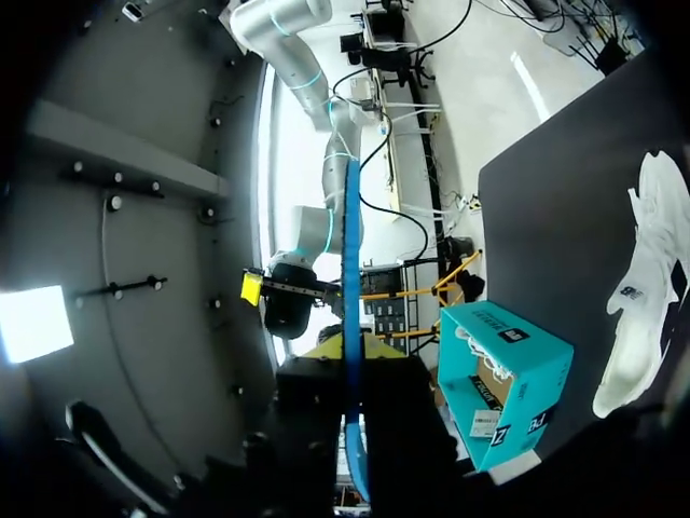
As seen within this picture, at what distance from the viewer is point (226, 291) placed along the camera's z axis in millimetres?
3130

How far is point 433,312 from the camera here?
9.866 feet

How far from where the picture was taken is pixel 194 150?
8.152ft

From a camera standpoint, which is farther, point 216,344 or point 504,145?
point 216,344

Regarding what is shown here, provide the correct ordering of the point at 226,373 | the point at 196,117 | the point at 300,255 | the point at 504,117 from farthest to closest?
the point at 226,373 > the point at 196,117 > the point at 504,117 > the point at 300,255

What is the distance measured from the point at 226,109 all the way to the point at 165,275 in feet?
9.692

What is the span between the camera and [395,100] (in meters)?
3.052

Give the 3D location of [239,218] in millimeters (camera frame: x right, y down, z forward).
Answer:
(-1651, -526, 3083)

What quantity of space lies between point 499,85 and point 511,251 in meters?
1.565

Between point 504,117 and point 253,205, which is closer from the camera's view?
point 504,117

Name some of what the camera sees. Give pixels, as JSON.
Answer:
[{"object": "mat", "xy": [561, 195]}]

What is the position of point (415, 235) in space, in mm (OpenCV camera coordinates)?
(908, -250, 3073)

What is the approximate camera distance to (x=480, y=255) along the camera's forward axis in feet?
6.610

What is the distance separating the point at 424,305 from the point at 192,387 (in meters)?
3.446

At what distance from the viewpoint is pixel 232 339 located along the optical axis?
3.158 meters

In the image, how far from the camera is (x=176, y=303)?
2.185 m

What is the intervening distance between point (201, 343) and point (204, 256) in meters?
1.266

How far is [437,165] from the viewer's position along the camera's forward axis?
2906mm
